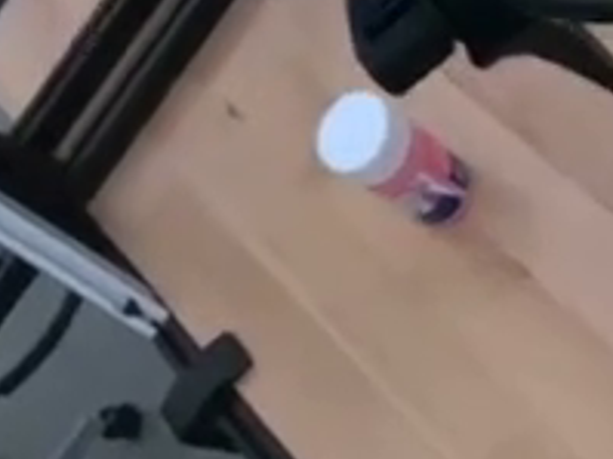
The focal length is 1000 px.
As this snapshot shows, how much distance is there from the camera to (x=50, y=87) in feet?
2.274

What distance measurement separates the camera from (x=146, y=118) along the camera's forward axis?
0.659 metres

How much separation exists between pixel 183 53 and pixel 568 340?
0.318m

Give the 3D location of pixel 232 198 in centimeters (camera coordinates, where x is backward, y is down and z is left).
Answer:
(-59.6, -1.6, 3.8)

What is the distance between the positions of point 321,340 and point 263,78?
0.167m

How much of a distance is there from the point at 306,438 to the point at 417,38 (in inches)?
9.87

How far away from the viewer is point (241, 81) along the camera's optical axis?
0.622 meters

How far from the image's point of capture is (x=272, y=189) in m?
0.581

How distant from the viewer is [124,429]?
68.12 inches

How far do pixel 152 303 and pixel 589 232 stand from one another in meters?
0.264

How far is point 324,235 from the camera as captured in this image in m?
0.547

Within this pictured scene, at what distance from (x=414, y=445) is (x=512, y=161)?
0.145m

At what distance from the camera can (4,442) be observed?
1.902 metres

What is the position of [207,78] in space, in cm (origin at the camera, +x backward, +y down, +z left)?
(-63.9, -8.7, 5.3)

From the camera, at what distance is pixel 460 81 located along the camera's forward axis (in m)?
0.524

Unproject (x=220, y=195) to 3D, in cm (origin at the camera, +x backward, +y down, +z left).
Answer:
(-60.2, -1.8, 4.5)

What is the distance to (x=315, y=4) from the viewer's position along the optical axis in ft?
1.982
